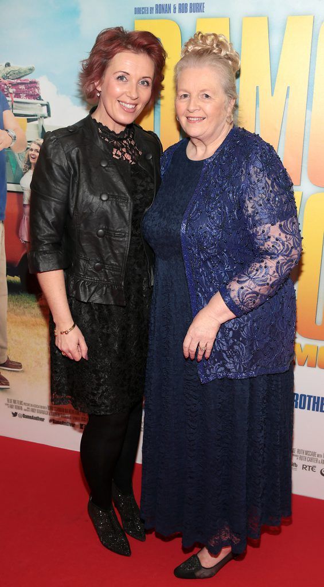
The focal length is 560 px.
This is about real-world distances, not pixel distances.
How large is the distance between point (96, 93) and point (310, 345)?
151 cm

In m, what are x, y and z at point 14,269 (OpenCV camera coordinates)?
(-0.82, -0.13, 3.08)

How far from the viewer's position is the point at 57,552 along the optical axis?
2385 mm

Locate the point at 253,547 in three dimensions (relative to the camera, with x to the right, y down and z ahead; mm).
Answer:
(405, 1126, 2471)

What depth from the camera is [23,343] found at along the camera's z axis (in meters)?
3.18

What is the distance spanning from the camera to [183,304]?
207 cm

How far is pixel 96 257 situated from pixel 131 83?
0.64 m

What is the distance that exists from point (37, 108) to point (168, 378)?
160 centimetres

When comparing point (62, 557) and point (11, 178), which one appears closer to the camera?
point (62, 557)

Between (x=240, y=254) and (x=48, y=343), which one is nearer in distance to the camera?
(x=240, y=254)

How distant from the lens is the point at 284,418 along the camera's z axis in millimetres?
2156

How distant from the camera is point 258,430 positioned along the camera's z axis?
205 cm

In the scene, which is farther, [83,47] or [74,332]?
[83,47]

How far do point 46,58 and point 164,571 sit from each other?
245 cm

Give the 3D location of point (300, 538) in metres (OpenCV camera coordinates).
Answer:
(0.63, 1.11, 2.53)

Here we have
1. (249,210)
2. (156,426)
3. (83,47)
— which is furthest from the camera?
(83,47)

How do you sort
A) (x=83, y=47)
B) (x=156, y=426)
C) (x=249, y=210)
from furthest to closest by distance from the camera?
(x=83, y=47)
(x=156, y=426)
(x=249, y=210)

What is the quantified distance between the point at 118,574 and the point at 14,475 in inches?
36.3

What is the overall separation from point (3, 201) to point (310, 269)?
1643 mm

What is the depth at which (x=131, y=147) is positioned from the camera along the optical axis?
215 cm

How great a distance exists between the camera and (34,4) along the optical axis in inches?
109

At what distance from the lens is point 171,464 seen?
2229mm

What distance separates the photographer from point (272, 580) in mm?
2258
